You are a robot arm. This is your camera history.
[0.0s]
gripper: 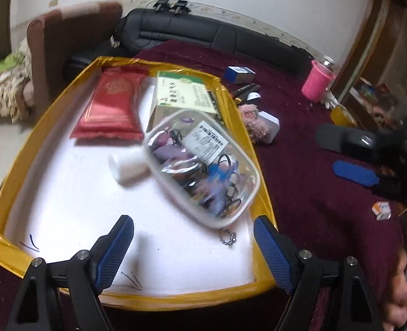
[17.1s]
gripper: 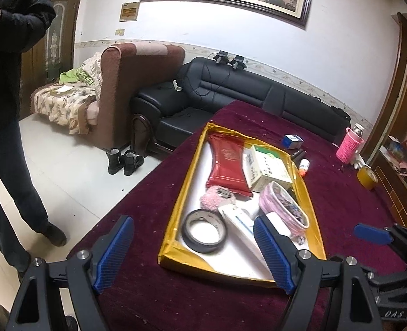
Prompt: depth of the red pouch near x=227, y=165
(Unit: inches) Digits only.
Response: 12.7

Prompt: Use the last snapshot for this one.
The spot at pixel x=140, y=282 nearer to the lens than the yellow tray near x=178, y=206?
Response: yep

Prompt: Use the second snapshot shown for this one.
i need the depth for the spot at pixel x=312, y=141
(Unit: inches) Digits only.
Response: 26.9

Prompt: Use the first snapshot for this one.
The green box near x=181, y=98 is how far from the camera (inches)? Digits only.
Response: 8.0

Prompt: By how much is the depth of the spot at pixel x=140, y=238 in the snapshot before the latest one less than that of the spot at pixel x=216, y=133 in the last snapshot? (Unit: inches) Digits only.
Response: 10.9

